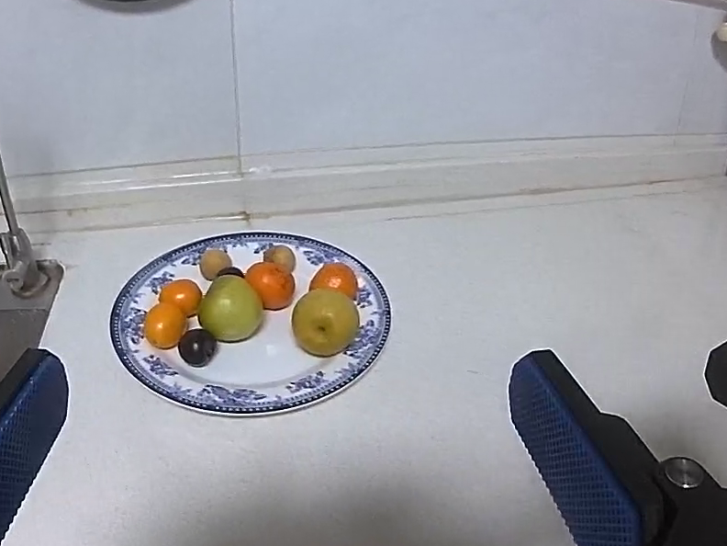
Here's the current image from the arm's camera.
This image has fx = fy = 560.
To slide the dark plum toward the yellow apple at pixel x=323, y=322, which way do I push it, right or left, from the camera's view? Right.
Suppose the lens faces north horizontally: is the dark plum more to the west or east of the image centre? West.
